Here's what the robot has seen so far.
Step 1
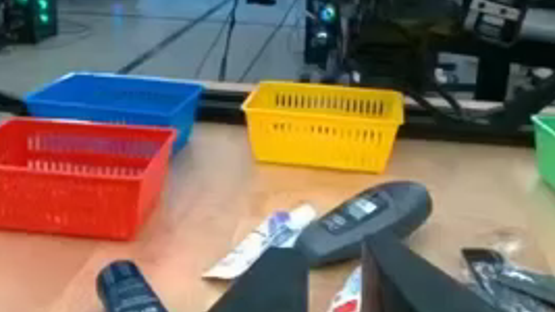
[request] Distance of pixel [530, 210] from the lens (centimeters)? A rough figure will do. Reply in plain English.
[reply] 59 cm.
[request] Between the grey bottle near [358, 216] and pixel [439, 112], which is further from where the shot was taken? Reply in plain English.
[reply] My answer is pixel [439, 112].
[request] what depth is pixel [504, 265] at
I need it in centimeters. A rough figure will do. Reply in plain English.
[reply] Estimated at 48 cm.
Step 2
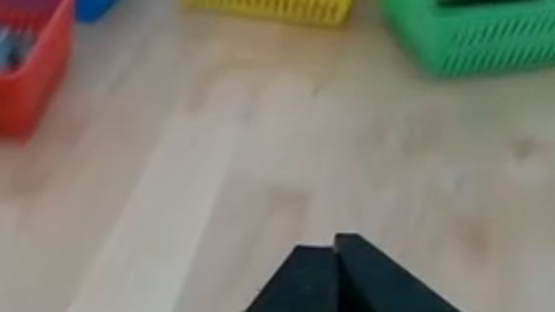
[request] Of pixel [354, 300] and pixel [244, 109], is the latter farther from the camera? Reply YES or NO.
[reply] YES
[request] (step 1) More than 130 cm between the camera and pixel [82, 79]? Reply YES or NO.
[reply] NO
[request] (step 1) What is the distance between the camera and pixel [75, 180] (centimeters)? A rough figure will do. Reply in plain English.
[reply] I'd say 48 cm.
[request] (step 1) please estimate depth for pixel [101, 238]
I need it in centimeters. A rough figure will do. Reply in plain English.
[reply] It's 51 cm away.
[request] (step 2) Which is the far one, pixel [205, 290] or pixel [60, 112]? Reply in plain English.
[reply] Pixel [60, 112], by depth.
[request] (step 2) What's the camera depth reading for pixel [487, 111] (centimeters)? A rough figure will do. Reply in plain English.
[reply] It's 43 cm away.
